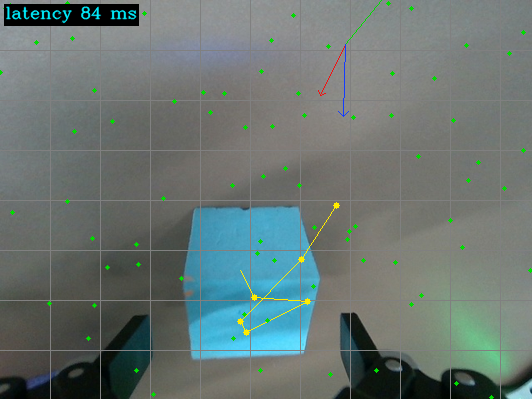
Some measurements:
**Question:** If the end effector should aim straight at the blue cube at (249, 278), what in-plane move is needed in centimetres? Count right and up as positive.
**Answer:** [0.2, 2.7]

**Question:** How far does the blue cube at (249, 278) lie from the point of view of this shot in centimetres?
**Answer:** 14.5

